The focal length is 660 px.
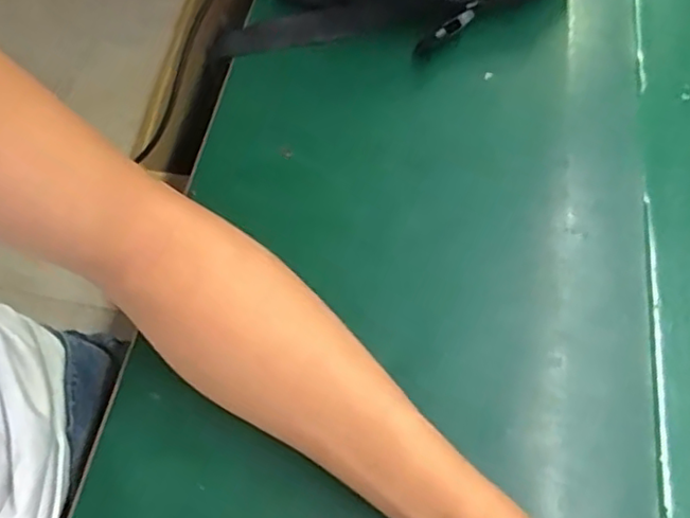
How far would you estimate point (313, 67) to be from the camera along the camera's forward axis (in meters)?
0.490

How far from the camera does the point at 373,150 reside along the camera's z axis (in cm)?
46.1

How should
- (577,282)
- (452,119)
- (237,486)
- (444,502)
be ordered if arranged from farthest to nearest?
(452,119) → (577,282) → (237,486) → (444,502)

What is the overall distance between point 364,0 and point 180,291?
11.08 inches

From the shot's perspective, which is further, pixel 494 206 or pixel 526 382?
pixel 494 206

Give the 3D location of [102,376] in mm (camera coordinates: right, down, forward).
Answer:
(-186, 89, 517)

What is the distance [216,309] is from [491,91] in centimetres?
27.0

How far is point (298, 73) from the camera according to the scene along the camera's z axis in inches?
19.22

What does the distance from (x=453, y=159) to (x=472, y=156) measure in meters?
0.014

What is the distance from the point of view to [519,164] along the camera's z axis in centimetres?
45.3

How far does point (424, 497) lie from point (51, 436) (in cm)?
25.9

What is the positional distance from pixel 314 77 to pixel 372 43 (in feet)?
0.177

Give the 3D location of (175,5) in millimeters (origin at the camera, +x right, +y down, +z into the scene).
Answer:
(-388, -581, 1469)

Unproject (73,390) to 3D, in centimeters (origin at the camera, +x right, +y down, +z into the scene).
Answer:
(-19.7, 9.4, 49.1)

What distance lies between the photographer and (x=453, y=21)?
471 millimetres

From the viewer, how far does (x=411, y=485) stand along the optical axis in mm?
311

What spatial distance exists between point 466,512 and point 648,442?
0.445 ft

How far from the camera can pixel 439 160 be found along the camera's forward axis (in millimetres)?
457

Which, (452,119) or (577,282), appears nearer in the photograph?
(577,282)

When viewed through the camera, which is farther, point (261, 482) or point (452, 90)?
point (452, 90)

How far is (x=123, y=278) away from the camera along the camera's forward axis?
33.1 centimetres

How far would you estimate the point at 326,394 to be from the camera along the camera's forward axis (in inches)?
12.87

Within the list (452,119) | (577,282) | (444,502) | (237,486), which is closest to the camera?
(444,502)
